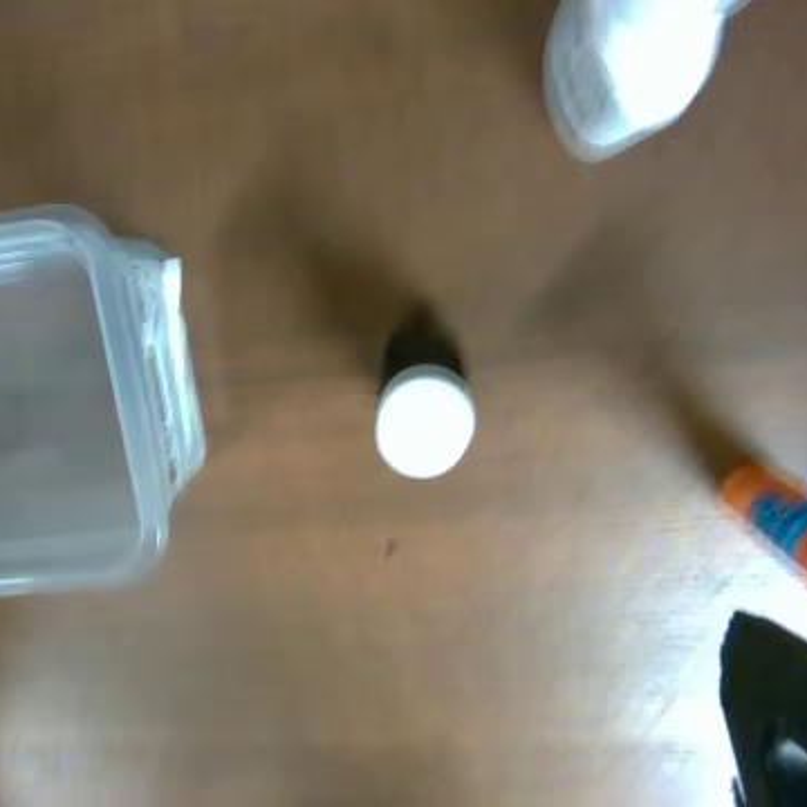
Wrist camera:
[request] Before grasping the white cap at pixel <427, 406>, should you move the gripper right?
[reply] Yes.
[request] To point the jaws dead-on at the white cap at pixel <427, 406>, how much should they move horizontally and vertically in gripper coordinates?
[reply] 34 millimeters right, 24 millimeters down.
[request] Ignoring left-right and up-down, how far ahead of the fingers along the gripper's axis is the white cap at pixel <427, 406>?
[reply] 132 millimeters.
